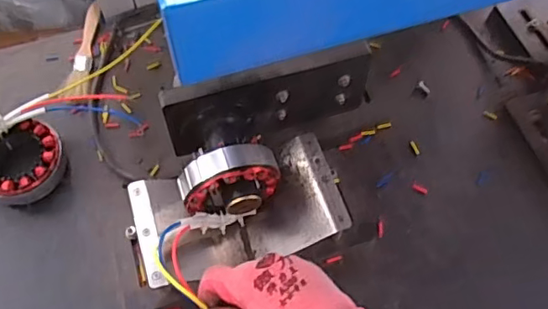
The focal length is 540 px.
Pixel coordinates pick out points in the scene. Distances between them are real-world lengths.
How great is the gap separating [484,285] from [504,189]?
0.343ft

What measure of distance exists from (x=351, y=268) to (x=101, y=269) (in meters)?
0.238

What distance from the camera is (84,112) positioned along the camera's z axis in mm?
592

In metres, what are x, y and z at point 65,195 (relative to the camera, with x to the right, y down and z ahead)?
(-0.217, 0.042, 0.557)

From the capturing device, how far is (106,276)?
505mm

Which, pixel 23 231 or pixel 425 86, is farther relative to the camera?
pixel 425 86

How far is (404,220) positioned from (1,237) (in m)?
0.401

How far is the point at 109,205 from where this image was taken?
0.544 m

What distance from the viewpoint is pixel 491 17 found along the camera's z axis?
2.200 ft

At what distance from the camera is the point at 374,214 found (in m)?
0.544

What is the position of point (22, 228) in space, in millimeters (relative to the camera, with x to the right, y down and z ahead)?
(-253, 75, 536)

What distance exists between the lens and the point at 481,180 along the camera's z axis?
568mm

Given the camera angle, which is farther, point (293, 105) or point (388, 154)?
point (388, 154)

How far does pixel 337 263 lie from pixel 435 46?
29.1cm

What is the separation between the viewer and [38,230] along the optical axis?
21.07 inches

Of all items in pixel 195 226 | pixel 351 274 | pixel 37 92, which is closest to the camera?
pixel 195 226

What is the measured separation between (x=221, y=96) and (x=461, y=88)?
0.297 meters

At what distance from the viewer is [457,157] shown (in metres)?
0.584

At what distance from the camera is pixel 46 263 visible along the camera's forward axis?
514 millimetres

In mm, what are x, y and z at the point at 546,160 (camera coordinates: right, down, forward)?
(276, 6, 566)

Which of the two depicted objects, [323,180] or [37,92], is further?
[37,92]

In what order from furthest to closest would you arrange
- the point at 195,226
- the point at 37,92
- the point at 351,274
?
the point at 37,92, the point at 351,274, the point at 195,226

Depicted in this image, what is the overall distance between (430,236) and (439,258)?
0.074ft
